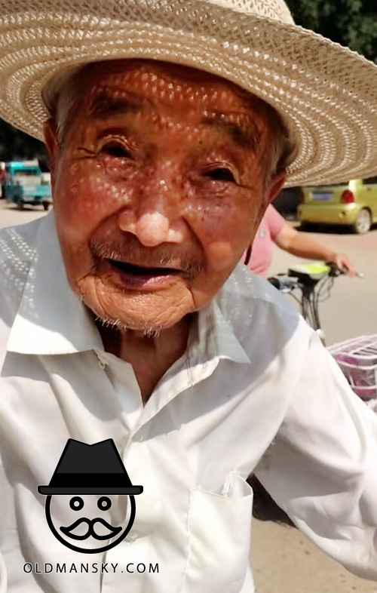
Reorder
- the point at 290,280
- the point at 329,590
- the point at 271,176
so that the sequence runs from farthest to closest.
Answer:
1. the point at 290,280
2. the point at 329,590
3. the point at 271,176

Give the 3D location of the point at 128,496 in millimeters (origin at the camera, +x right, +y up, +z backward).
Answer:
(-105, -350, -1111)

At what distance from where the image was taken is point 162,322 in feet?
3.42

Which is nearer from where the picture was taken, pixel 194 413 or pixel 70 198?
pixel 70 198

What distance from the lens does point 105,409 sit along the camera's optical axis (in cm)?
112

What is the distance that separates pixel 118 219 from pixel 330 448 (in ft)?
2.03

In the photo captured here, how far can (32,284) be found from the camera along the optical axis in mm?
1156

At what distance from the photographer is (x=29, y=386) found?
1097 millimetres

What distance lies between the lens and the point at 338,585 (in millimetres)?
2439

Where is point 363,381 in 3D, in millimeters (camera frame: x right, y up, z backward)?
(736, -356, -2668)

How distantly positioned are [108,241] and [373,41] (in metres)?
14.7

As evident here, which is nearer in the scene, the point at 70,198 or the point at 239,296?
the point at 70,198

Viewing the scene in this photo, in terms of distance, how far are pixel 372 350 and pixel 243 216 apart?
1.94 meters

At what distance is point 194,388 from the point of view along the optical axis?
1.20 meters

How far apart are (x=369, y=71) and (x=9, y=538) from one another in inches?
39.2

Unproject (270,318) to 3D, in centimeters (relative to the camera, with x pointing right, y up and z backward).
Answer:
(17, -4, -129)

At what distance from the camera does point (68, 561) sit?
1.11 meters

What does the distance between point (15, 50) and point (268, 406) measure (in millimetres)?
783

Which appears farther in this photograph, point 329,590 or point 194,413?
point 329,590

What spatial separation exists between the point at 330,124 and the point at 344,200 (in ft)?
32.3

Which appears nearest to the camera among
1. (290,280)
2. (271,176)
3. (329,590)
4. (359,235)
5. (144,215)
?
(144,215)

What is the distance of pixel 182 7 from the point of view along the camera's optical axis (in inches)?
33.9

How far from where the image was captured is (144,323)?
1.03 meters
